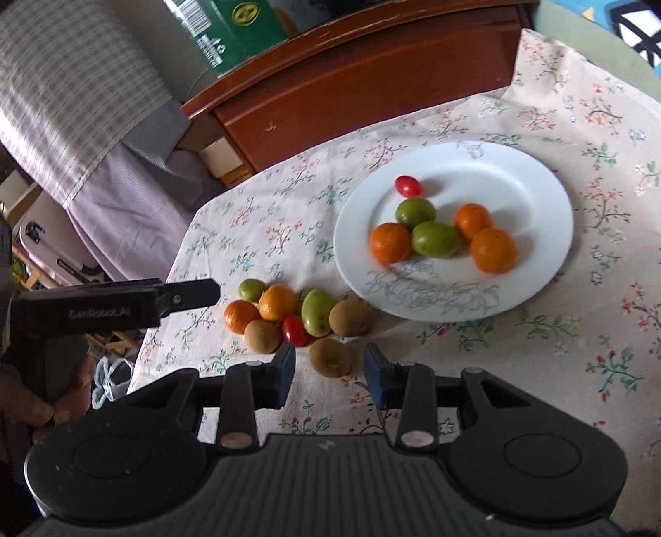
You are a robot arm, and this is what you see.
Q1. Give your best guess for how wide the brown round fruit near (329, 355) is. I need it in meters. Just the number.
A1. 0.027

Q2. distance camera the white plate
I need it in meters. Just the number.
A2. 0.205

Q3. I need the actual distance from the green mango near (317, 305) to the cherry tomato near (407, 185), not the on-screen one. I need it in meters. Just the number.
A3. 0.131

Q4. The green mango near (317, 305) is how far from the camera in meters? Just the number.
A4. 0.224

